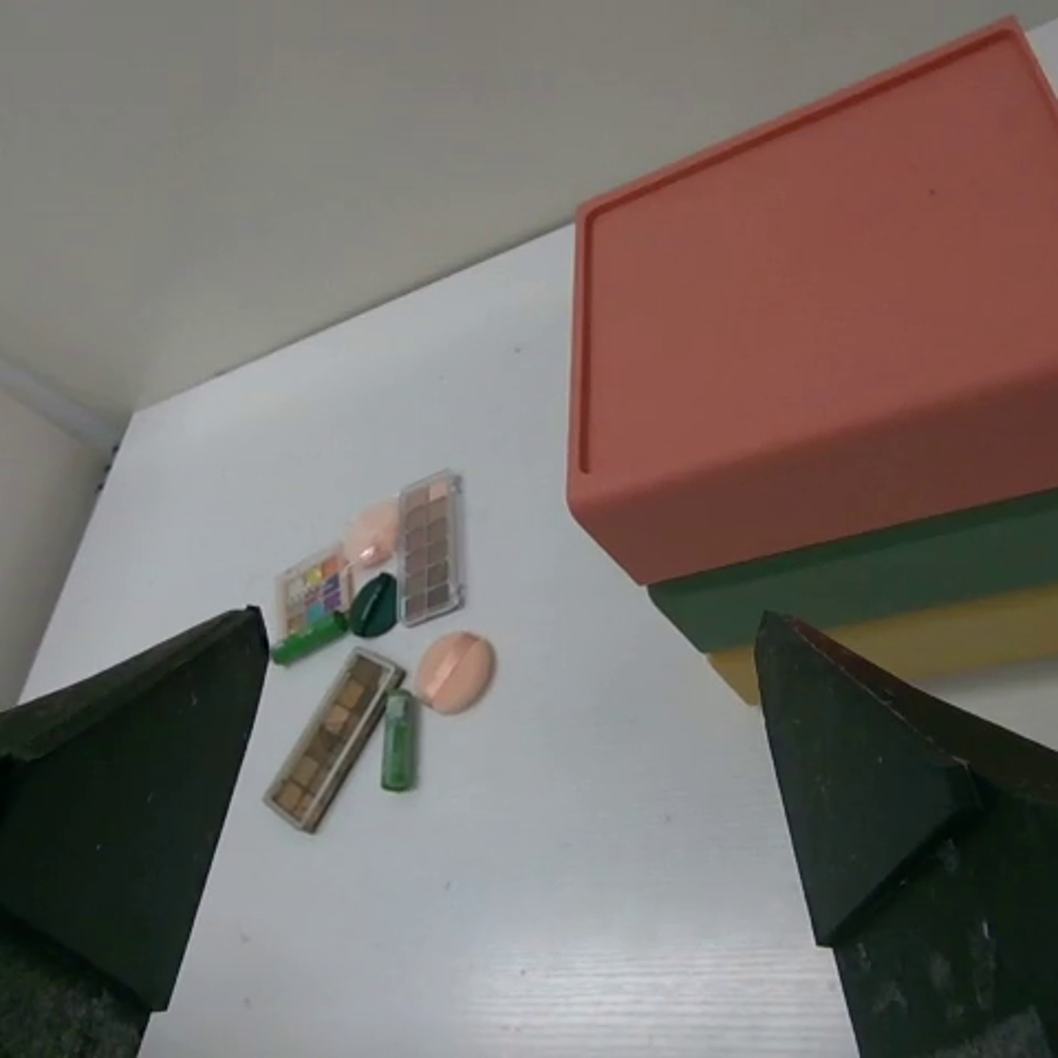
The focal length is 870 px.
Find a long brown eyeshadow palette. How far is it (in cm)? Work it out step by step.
Location: (327, 750)
Endpoints: (287, 818), (379, 658)
Apparent size = √((379 − 287)² + (818 − 658)²) = 185 px
Real size ≈ 12.8 cm
Distance = focal length × real size ÷ apparent size = 870 × 12.8 ÷ 185 = 60.2 cm
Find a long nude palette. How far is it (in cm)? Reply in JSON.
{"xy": [428, 505], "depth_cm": 70.2}
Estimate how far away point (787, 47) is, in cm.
68.9
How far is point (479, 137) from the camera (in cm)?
76.7
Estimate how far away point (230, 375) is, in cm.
100.5
